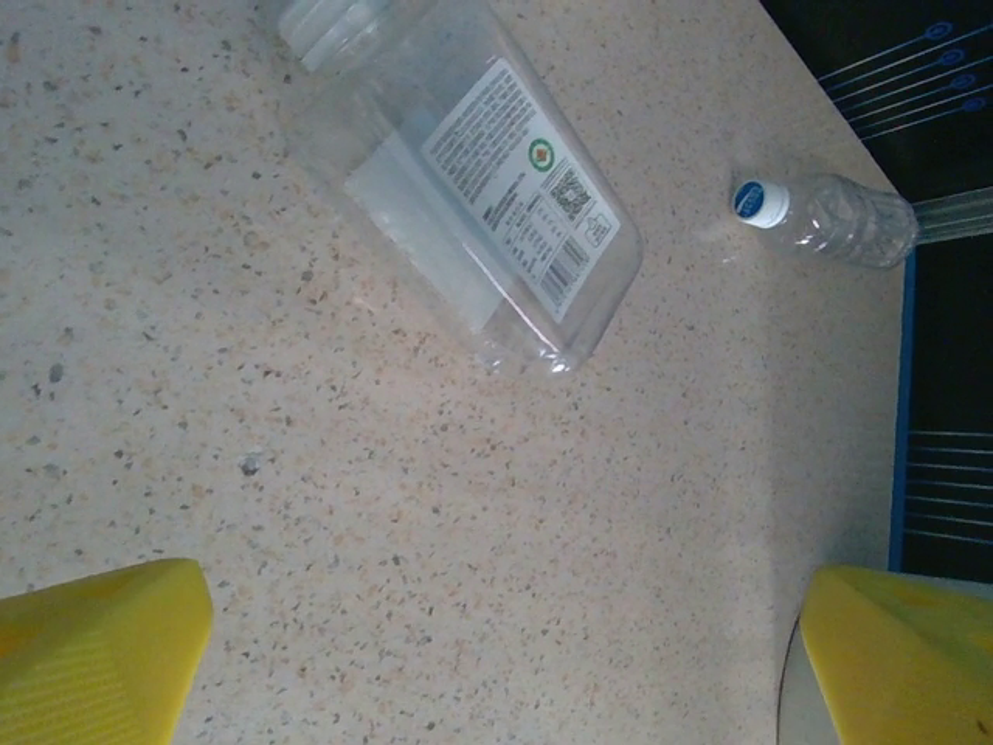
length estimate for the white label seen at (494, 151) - 8 cm.
